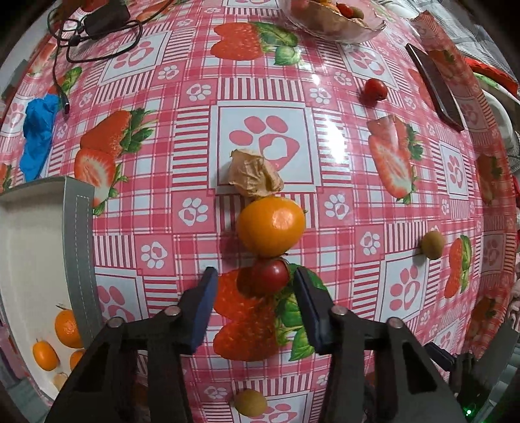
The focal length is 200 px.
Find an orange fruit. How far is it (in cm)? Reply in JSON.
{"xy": [271, 224], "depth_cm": 10.0}
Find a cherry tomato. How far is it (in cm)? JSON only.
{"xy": [376, 91], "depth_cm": 12.4}
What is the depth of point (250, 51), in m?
0.130
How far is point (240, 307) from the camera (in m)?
0.124
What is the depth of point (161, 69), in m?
0.123
